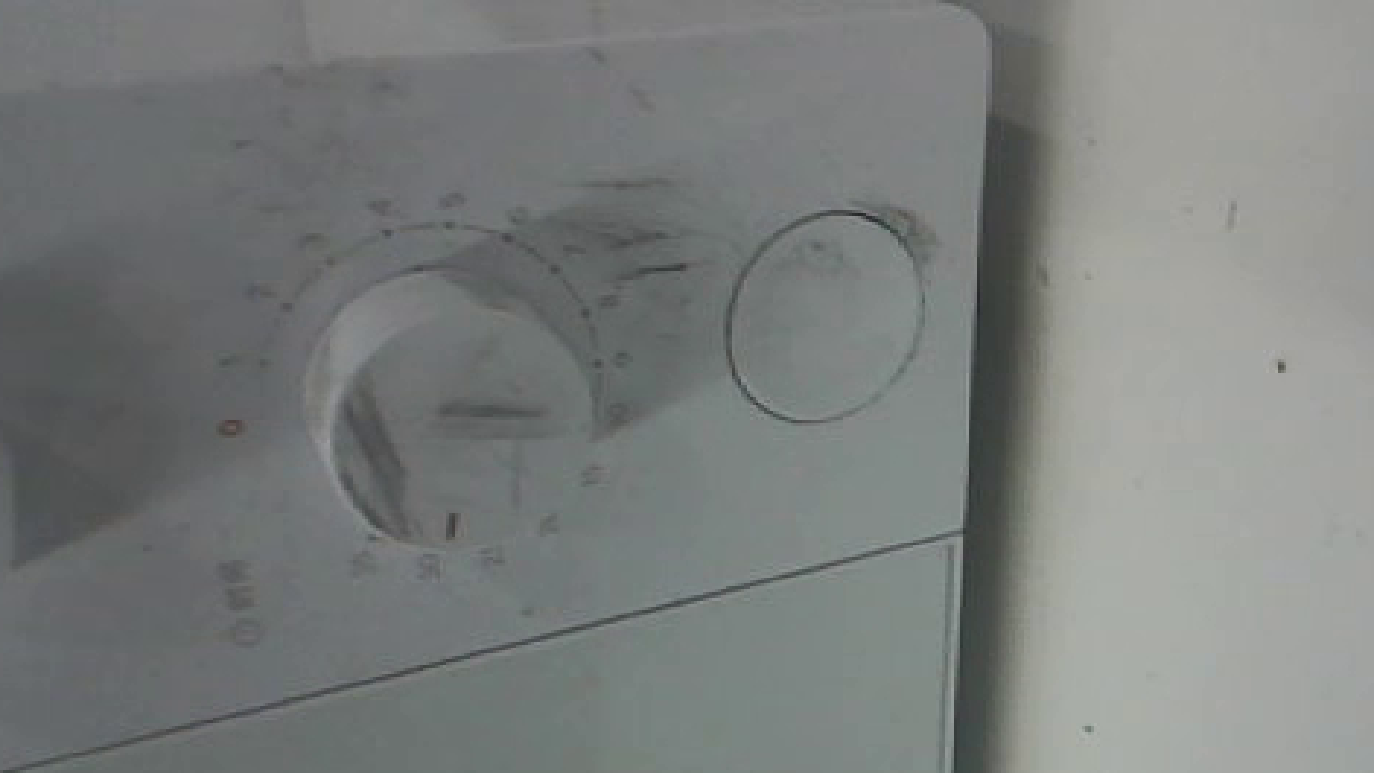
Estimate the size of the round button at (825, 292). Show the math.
True span ≈ 3.4 cm
Endpoints: (825, 214), (825, 421)
Span in pixels = 421 − 214 = 207 px
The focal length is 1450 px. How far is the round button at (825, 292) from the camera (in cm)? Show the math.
Depth = focal length × true span / span in pixels = 1450 × 3.4 / 207 = 23.8 cm
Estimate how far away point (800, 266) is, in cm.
23.0
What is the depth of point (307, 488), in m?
0.210
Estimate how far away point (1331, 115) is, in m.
0.194
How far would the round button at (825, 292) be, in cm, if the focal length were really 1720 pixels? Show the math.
Depth = focal length × true span / span in pixels = 1720 × 3.4 / 207 = 28.3 cm
